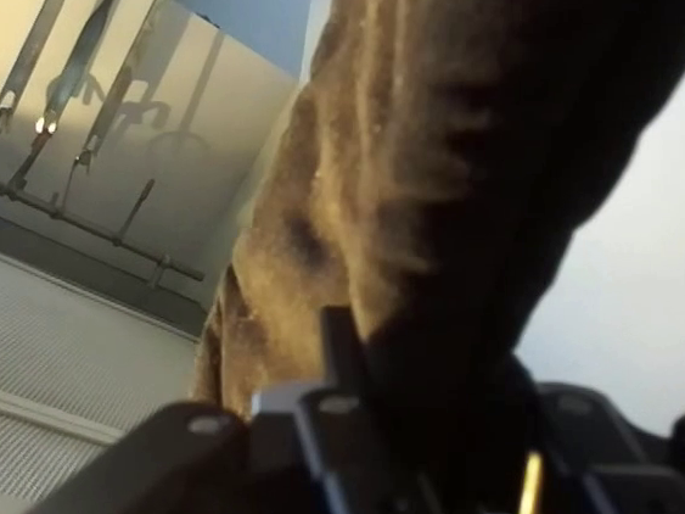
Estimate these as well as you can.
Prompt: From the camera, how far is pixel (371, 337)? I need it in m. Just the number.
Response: 0.139

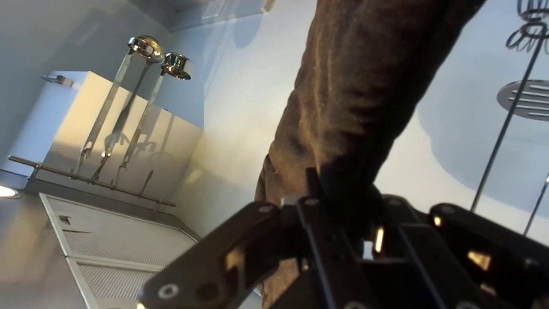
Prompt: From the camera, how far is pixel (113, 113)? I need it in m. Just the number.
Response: 0.723

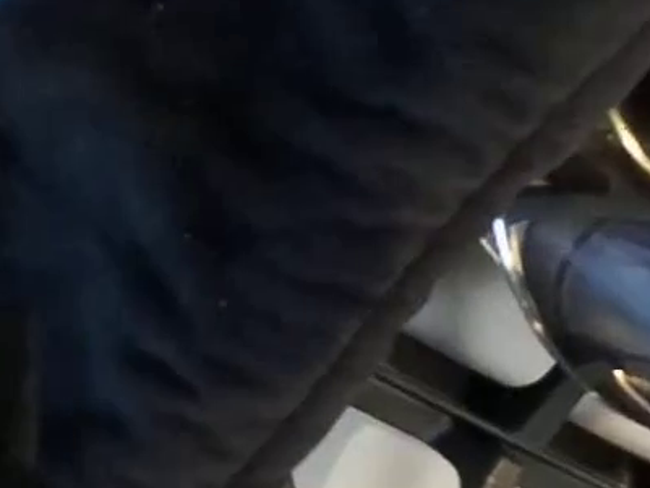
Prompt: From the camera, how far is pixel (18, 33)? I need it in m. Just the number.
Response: 0.260

